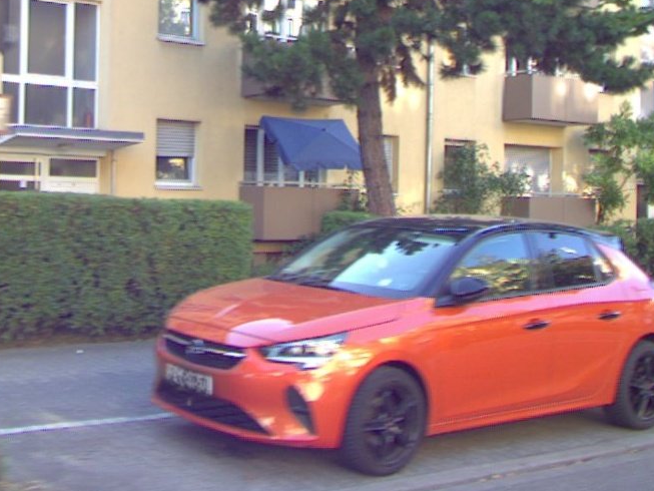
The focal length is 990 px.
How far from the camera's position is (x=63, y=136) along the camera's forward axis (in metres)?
16.7

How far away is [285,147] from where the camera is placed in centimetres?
1917

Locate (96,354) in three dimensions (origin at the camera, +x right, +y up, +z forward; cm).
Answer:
(-210, -97, 883)

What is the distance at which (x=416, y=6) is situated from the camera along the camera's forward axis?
1437cm

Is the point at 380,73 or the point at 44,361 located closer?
the point at 44,361

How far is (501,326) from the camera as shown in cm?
664

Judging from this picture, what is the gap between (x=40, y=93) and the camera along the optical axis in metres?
19.7

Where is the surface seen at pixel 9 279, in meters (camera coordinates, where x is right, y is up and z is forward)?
(-2.97, -0.32, 8.93)

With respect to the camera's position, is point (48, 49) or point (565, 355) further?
point (48, 49)

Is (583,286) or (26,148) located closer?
(583,286)

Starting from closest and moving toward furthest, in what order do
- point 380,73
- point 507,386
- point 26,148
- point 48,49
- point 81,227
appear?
1. point 507,386
2. point 81,227
3. point 380,73
4. point 26,148
5. point 48,49

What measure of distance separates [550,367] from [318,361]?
2000mm

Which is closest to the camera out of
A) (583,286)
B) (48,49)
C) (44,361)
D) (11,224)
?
(583,286)

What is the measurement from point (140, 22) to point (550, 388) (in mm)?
13229

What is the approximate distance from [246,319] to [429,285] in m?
1.23

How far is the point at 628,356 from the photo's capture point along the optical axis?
25.3 ft

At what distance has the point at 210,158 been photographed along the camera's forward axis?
19.6 meters

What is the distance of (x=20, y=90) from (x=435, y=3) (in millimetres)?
7412

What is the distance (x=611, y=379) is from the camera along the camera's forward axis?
24.7 feet

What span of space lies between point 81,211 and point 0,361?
1776mm

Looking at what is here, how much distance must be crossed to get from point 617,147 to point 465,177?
6399 millimetres

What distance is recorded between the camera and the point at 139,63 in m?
18.3

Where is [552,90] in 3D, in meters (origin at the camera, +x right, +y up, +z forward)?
(5.21, 3.61, 25.27)
